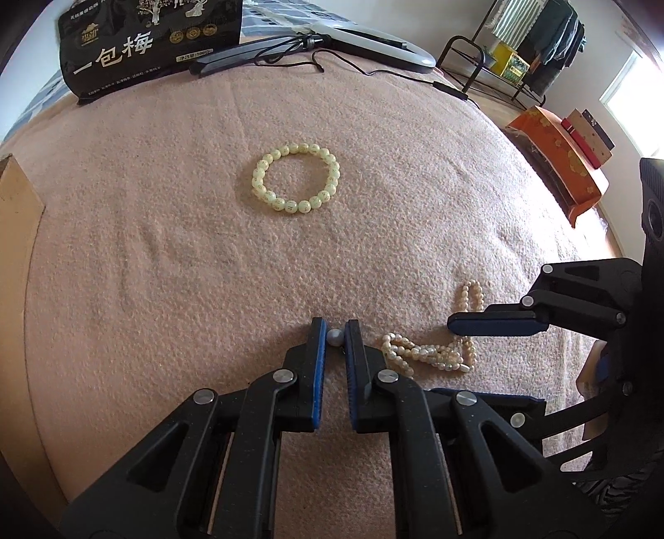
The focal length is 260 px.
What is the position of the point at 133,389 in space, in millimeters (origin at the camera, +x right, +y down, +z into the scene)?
(-97, 62, 83)

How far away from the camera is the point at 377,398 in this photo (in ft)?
0.236

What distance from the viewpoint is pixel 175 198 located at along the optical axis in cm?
13.3

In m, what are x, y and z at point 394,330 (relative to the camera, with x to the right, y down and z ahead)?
(0.033, 0.037, 0.131)

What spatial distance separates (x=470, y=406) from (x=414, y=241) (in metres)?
0.114

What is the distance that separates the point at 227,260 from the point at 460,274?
14.5 cm

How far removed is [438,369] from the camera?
126 millimetres

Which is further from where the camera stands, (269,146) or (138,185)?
(269,146)

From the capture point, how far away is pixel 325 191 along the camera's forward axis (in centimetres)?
15.4

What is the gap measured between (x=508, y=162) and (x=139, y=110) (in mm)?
439

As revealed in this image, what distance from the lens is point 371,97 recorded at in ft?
0.799

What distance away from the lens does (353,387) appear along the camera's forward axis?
0.253 feet

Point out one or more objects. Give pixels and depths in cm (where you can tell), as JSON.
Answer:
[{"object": "black snack bag", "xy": [149, 42]}, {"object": "ring light", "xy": [374, 42]}, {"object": "small pearl earring", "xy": [335, 337], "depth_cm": 11.8}, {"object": "pale green bead bracelet", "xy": [296, 177]}, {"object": "tangled pearl necklace", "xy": [431, 350]}, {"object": "orange stand", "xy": [556, 157]}]

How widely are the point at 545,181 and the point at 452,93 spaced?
1310 mm

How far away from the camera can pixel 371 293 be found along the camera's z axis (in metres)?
0.137

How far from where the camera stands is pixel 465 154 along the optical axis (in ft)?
0.772

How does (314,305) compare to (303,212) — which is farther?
(303,212)

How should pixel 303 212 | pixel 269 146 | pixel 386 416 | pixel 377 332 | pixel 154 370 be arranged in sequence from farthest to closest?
pixel 269 146 → pixel 303 212 → pixel 377 332 → pixel 154 370 → pixel 386 416
